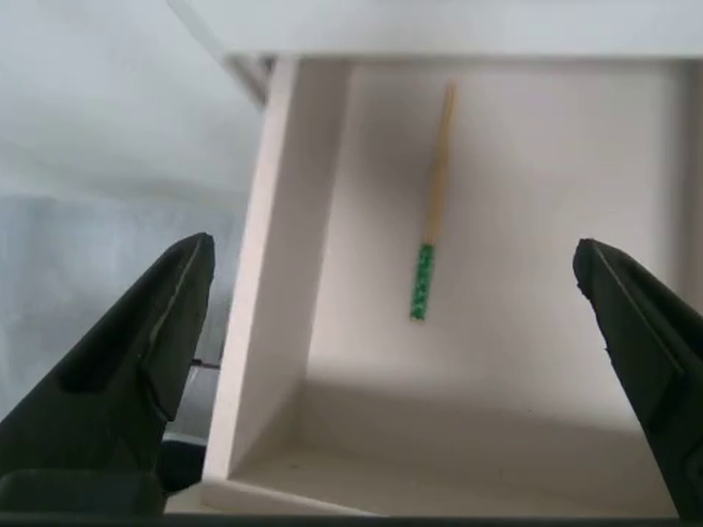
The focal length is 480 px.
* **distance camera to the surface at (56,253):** 98.0 cm
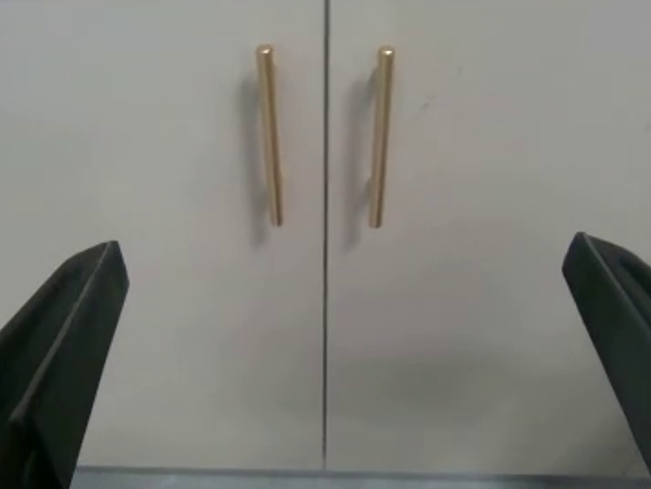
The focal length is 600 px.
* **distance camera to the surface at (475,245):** 49.2 cm
